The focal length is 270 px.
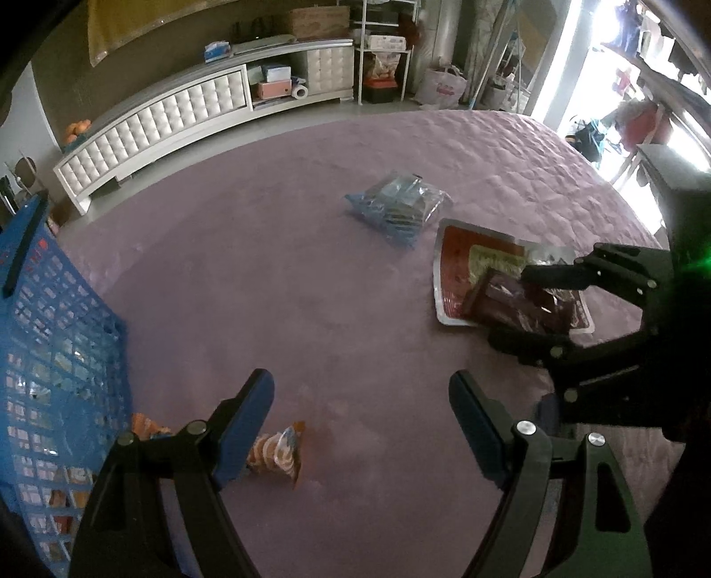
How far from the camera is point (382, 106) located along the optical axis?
1269 millimetres

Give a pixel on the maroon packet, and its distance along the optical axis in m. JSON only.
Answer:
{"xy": [511, 307], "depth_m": 0.163}

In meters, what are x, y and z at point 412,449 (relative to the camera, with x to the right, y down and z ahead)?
(0.028, 0.081, 0.128)

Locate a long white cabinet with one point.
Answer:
(156, 120)

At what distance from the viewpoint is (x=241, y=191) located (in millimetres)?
221

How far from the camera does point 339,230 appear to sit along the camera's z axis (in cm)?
19.9

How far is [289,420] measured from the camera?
133 mm

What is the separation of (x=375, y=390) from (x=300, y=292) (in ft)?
0.25

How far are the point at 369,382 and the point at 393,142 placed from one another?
25.7 centimetres

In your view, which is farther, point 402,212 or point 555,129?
point 555,129

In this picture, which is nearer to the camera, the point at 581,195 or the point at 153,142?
the point at 581,195

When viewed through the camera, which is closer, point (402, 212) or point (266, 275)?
point (266, 275)

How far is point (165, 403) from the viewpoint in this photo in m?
0.13

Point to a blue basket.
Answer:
(58, 356)

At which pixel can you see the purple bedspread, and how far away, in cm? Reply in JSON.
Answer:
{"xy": [311, 289], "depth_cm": 17.4}

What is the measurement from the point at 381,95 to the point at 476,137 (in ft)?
4.37

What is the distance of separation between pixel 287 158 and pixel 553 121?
5.844 ft

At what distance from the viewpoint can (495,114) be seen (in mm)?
367

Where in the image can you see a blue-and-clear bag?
(396, 209)

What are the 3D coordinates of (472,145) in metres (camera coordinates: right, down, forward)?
(0.145, -0.196, 0.287)

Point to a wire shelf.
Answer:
[382,54]

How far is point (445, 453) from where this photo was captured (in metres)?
0.13

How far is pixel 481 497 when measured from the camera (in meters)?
0.11
